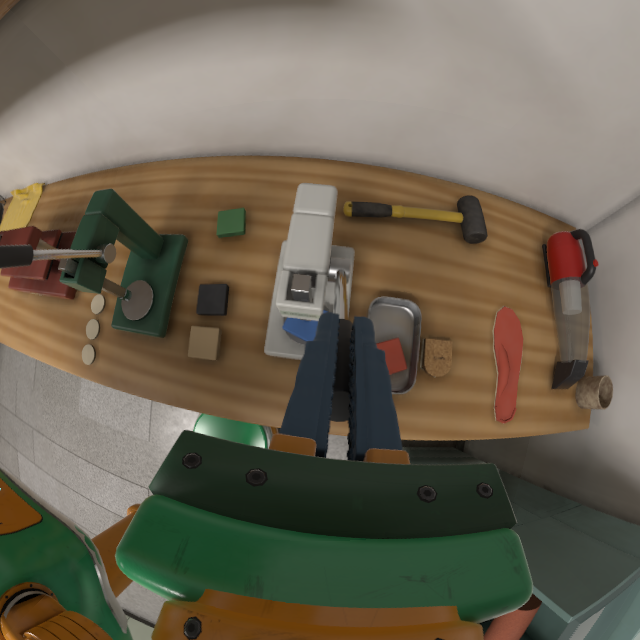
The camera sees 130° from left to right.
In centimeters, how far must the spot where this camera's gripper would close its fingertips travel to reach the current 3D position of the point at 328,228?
17.6

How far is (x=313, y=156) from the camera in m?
0.595

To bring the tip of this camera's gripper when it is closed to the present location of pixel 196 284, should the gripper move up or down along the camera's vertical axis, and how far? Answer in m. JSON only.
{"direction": "up", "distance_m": 0.076}

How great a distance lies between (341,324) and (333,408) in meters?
0.066

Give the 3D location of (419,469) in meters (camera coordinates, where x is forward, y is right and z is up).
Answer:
(0.056, 0.023, -0.035)

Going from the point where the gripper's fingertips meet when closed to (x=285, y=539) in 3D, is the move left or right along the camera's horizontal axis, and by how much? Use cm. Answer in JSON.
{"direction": "left", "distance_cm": 2.1}

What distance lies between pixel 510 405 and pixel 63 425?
2348 mm

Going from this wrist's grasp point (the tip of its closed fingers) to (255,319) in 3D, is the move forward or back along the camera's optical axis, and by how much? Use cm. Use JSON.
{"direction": "forward", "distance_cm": 35.1}

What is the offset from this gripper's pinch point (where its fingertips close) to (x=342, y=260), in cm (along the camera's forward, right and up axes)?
(14.9, 1.1, 7.3)

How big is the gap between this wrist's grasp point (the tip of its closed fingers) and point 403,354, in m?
0.353

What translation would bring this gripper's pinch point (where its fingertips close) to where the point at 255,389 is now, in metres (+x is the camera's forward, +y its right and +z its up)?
(0.326, -0.132, -0.122)

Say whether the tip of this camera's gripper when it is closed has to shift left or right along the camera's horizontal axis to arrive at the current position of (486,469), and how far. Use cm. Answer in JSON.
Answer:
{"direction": "right", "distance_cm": 2.7}

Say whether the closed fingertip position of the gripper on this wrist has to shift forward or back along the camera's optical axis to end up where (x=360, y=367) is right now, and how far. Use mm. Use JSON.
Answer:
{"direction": "back", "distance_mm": 53}

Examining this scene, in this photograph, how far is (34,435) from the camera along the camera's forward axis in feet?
3.997

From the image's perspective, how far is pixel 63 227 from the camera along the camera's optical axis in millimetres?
567

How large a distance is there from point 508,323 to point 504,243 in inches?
7.89

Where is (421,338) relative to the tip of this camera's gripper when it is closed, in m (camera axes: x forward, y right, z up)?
(0.348, 0.179, -0.031)

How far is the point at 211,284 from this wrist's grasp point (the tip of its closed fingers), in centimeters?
41.8

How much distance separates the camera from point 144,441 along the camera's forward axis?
4.169ft

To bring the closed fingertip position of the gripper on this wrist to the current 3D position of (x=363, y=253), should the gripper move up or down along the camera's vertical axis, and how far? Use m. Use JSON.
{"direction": "up", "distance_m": 0.137}
